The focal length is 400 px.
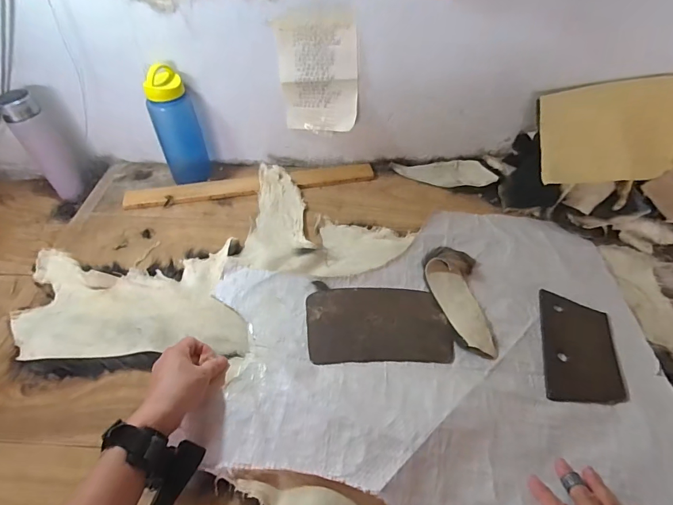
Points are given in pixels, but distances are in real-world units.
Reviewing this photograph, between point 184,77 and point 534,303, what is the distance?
707 millimetres

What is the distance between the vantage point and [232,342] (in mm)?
576

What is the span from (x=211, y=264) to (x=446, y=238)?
0.398 m

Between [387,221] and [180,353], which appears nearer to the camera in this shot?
[180,353]

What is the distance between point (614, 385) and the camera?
0.522 m

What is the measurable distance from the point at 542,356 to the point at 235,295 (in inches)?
17.88

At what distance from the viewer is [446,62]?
28.03 inches

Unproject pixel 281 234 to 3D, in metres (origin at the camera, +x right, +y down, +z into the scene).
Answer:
(-0.100, -0.033, 0.734)

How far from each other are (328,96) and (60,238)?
0.568 meters

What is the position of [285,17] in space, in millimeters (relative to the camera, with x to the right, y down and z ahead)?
(-82, -378, 649)

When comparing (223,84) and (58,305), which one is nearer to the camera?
(58,305)

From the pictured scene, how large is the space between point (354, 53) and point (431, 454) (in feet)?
2.023

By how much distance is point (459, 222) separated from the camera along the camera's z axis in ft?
2.299

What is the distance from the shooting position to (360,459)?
450mm

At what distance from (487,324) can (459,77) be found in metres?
0.445

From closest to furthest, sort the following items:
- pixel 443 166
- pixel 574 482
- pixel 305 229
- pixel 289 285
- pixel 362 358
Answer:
pixel 574 482
pixel 362 358
pixel 289 285
pixel 305 229
pixel 443 166

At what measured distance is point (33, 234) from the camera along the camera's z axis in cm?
79.7

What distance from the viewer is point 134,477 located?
38.3cm

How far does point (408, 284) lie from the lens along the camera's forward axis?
2.108 ft

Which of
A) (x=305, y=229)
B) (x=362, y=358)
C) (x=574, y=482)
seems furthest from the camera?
(x=305, y=229)

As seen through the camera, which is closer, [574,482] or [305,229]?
[574,482]

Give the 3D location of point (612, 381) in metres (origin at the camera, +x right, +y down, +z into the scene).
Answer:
(0.359, 0.168, 0.525)

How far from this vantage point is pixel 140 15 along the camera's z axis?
660mm
